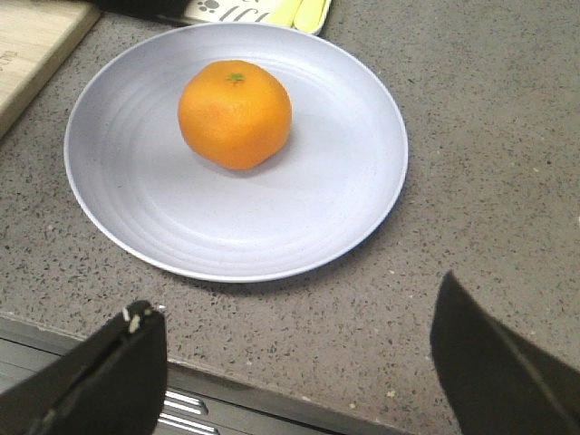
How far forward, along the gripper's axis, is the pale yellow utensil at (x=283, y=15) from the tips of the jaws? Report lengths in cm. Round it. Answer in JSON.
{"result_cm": 35}
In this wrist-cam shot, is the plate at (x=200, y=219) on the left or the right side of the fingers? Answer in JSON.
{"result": "left"}
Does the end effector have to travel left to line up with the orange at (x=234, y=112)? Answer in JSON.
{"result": true}
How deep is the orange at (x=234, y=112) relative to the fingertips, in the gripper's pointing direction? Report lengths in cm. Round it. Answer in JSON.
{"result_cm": 18}
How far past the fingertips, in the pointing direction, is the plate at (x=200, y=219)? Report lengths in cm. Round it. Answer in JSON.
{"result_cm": 17}
